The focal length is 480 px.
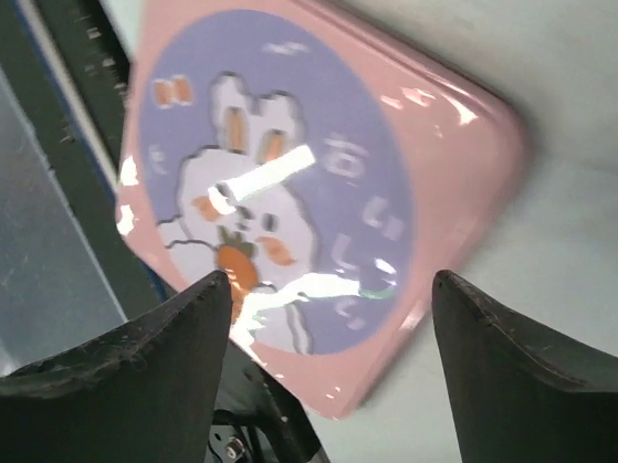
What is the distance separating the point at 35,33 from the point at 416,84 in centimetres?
26.6

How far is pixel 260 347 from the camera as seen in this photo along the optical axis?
0.26 m

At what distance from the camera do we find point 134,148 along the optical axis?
26.4 centimetres

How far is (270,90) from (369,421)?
171 millimetres

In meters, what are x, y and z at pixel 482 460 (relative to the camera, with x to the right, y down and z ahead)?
(0.036, 0.047, 0.096)

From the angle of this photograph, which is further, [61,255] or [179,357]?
[61,255]

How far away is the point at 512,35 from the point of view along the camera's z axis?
0.14 metres

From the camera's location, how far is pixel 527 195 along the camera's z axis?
0.519 ft

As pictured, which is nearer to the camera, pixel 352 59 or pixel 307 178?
pixel 352 59

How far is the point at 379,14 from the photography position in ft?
0.55

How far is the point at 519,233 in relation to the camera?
165 millimetres

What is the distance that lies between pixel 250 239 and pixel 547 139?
13.9cm

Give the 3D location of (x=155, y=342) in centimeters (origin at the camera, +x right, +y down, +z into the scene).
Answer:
(-2.9, 2.1, 9.1)

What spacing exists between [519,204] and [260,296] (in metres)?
0.13

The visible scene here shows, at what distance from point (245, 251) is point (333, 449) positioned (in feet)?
0.42

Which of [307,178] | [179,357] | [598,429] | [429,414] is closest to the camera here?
[598,429]

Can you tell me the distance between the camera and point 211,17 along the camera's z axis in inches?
7.87

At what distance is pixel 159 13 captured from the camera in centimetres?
21.7

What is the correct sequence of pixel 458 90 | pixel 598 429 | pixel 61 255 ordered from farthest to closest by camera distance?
pixel 61 255, pixel 458 90, pixel 598 429

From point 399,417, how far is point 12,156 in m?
0.35

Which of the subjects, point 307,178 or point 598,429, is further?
point 307,178

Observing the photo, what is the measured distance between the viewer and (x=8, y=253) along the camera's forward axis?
1.521 ft

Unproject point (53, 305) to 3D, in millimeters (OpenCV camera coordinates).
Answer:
(-230, 67, 439)
